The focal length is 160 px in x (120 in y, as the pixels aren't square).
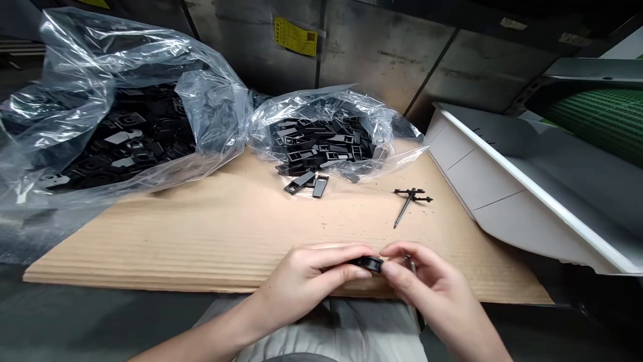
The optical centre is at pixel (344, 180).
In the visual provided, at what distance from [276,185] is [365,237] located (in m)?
0.17

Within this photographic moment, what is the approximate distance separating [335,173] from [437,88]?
0.40 meters

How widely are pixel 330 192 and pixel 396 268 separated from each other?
6.47 inches

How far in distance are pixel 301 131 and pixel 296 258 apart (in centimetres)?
27.8

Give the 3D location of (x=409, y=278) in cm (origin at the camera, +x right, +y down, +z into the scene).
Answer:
(5.2, 10.3, 12.7)

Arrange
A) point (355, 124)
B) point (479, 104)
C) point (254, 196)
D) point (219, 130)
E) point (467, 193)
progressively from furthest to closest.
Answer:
point (479, 104), point (355, 124), point (467, 193), point (254, 196), point (219, 130)

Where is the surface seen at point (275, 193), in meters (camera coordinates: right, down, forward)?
(-0.103, 0.026, 0.241)

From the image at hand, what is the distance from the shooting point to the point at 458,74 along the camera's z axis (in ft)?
1.23

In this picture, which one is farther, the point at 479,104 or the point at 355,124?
the point at 479,104

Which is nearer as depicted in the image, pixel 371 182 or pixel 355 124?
pixel 371 182

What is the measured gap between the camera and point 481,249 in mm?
234

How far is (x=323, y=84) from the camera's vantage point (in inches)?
16.50

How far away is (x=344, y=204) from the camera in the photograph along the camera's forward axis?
25.0cm

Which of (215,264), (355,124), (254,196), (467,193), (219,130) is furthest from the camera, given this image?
(355,124)

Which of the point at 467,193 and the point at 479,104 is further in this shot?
the point at 479,104

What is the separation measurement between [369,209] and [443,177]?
0.715 feet

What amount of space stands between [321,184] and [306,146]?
0.341 feet

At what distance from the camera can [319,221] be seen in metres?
0.22

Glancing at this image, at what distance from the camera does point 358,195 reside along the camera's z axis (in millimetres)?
268

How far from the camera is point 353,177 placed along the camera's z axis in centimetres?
28.9

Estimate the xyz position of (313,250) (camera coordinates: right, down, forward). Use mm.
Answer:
(-26, 81, 140)

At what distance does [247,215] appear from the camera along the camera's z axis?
0.681 feet

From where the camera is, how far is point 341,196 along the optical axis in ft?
0.86
